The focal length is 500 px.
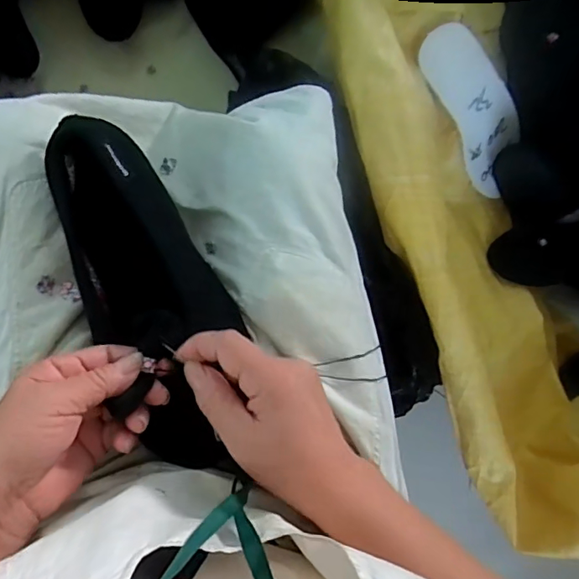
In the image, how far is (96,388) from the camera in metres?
0.308

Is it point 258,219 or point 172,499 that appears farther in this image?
point 258,219

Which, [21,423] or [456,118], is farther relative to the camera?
[456,118]

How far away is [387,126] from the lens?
1.927 feet

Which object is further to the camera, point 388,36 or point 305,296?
point 388,36

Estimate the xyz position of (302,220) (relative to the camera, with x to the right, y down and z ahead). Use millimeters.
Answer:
(10, -53, 388)

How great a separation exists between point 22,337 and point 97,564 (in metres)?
0.190

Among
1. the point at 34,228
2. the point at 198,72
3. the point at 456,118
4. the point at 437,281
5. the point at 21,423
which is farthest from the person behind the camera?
the point at 198,72

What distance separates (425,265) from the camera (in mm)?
581

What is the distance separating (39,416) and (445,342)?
45.2cm

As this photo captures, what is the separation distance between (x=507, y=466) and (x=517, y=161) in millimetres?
442

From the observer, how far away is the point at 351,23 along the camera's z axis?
57.2 cm

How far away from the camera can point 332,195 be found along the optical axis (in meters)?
0.418

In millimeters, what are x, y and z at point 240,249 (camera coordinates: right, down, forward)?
(-37, -30, 384)

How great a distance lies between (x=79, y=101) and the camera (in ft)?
1.346

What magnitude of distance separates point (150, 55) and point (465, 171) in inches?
21.03

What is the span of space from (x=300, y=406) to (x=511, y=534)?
18.22 inches

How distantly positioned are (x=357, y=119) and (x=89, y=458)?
0.454m

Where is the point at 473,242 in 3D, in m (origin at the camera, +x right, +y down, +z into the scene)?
(0.277, -0.071, 0.759)

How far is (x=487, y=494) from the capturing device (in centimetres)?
62.1

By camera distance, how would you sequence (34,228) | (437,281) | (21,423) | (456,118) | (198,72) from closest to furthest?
(21,423) < (34,228) < (437,281) < (456,118) < (198,72)

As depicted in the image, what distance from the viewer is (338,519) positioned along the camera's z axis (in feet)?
0.961

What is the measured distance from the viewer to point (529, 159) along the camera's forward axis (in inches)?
29.38
